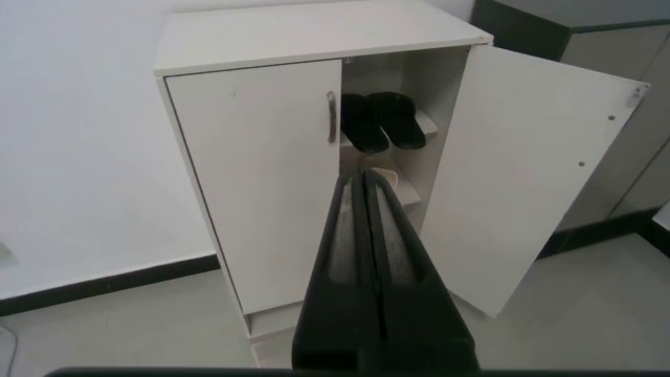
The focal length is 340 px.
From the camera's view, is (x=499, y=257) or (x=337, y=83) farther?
(x=499, y=257)

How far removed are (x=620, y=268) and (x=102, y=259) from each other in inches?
60.71

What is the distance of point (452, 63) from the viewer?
58.0 centimetres

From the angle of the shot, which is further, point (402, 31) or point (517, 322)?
point (517, 322)

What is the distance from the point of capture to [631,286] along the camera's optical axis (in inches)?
41.99

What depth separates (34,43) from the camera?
1.817 feet

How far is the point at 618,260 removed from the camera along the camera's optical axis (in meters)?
1.117

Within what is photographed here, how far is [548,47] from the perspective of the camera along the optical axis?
0.570m

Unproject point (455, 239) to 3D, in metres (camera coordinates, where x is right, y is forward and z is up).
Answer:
(0.260, 0.725, -0.098)

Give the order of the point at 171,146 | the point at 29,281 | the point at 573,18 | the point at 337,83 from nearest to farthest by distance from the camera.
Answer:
the point at 337,83 → the point at 573,18 → the point at 171,146 → the point at 29,281

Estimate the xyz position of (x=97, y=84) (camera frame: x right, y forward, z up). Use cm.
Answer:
(-42.4, 61.5, 19.6)

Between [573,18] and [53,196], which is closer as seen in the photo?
[573,18]

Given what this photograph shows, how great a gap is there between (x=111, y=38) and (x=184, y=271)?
63.8cm

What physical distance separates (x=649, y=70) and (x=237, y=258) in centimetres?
86.9

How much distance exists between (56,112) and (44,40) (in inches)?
5.13

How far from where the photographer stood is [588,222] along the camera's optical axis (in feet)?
3.449

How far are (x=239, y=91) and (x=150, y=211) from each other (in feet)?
1.755

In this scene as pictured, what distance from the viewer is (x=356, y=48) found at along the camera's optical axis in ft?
1.450

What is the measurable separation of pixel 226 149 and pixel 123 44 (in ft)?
1.012

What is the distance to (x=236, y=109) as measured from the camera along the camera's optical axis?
44.5cm

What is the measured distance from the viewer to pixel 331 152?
1.777 ft

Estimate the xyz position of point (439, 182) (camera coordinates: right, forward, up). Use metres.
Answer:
(0.208, 0.675, 0.020)

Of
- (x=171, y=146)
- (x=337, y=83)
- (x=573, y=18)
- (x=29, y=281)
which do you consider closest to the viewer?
(x=337, y=83)
